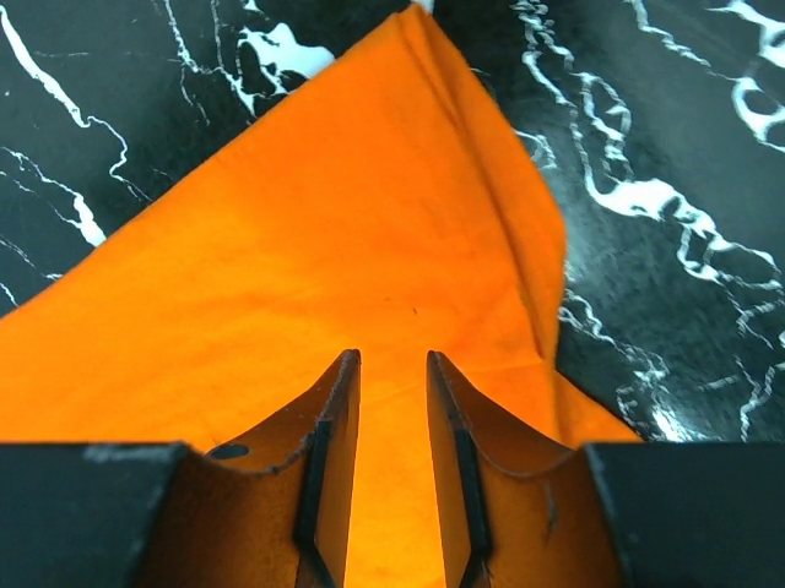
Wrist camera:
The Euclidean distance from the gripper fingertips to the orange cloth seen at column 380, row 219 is 7 cm.
